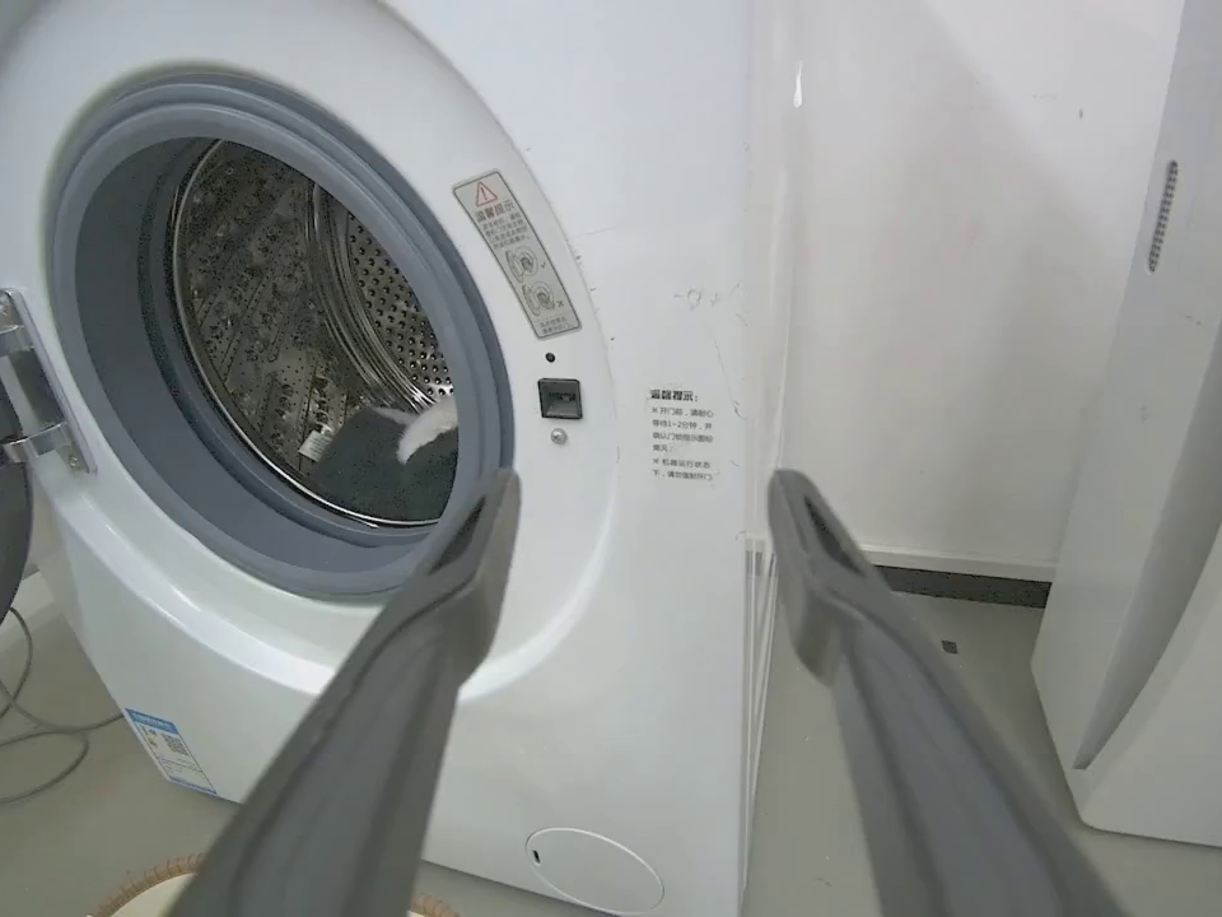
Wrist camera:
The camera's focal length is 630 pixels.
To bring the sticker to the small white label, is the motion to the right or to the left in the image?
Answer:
Right.
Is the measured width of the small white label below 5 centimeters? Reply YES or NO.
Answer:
YES.
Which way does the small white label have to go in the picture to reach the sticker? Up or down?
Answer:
Up.
